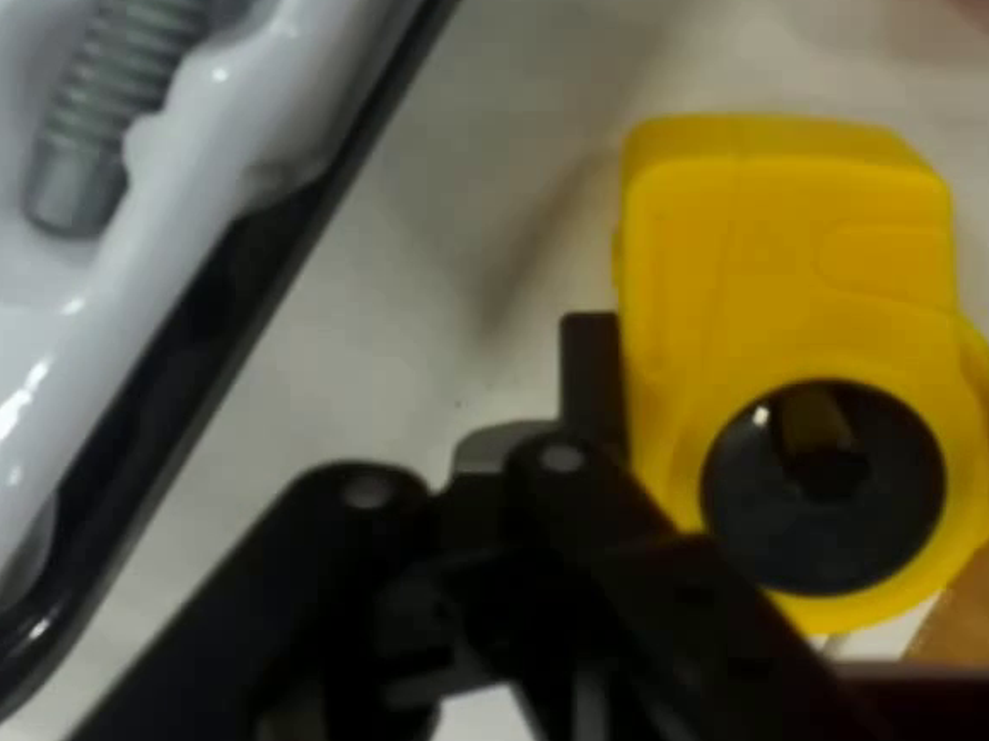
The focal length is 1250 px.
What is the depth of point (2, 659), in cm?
14.5
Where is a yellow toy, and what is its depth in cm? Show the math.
Location: (822, 419)
Endpoints: (795, 117), (837, 630)
Size in the image = √((837 − 795)² + (630 − 117)²) = 515 px
True size ≈ 6.4 cm
Distance from the camera = focal length × true size / size in the image = 1250 × 6.4 / 515 = 15.5 cm
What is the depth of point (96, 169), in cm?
12.3
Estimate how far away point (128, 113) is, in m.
0.12
